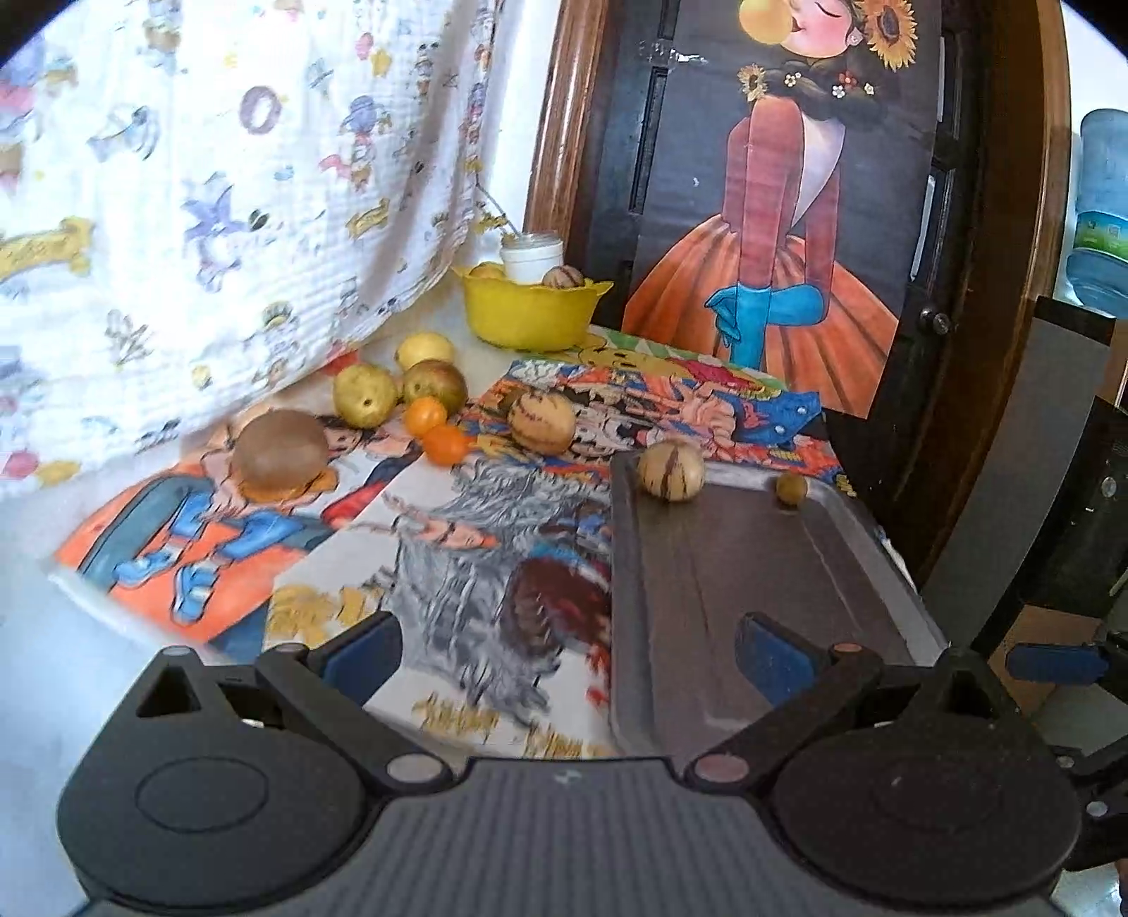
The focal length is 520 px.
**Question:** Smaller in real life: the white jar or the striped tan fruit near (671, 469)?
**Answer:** The striped tan fruit.

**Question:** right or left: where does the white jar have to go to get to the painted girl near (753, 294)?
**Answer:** Right.

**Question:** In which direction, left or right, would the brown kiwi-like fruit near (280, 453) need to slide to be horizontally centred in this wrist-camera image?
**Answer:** Right.

